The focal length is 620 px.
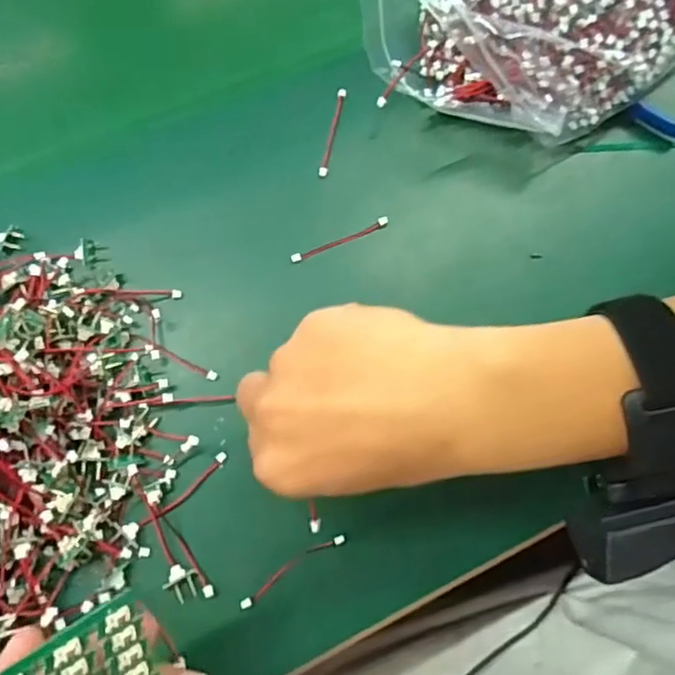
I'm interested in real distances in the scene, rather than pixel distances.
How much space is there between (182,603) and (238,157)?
0.796 ft

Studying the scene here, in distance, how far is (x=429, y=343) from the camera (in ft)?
0.750

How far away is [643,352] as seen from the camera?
206 mm

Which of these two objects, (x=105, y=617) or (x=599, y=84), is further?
(x=599, y=84)

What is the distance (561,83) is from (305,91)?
0.150 m

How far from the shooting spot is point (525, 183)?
0.362 metres

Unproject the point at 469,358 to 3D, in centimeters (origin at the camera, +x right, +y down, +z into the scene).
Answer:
(4.8, 0.7, 22.1)

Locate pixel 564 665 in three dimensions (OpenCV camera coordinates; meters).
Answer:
(0.151, 0.216, 0.413)

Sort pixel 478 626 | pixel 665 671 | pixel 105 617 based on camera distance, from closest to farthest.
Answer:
pixel 105 617 < pixel 665 671 < pixel 478 626

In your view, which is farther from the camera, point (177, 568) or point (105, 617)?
point (177, 568)

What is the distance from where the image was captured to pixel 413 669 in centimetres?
41.7

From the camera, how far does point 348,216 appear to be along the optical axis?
1.161ft

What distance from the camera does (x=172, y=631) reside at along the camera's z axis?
0.298 meters

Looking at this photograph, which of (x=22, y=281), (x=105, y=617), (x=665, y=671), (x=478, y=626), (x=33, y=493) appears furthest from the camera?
(x=478, y=626)

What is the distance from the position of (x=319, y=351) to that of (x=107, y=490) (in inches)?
5.70

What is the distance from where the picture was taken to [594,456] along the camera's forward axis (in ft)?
0.694

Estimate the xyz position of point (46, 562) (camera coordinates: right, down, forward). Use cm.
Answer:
(-13.7, 10.5, 30.1)

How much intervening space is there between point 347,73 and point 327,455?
243 millimetres

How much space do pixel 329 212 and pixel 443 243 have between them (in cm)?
6.8

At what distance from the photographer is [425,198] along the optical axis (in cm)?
35.9

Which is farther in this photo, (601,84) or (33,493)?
(601,84)

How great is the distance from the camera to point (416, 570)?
1.110ft

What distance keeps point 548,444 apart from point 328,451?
7.9 centimetres
